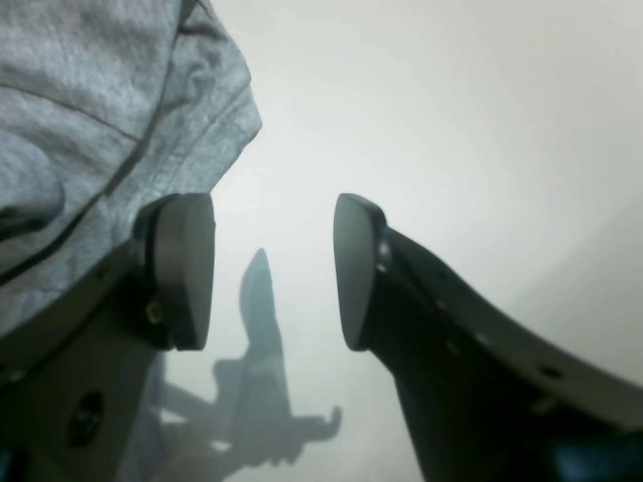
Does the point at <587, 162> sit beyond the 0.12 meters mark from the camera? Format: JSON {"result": true}
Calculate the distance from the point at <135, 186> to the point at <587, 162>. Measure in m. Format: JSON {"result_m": 0.29}
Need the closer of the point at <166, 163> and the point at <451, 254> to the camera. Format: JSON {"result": "point at <166, 163>"}
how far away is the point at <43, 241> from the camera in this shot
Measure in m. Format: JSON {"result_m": 0.13}
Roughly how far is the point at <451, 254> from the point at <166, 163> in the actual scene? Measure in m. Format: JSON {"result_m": 0.17}
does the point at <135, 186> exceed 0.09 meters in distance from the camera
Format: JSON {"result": true}
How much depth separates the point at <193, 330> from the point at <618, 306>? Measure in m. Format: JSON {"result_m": 0.20}
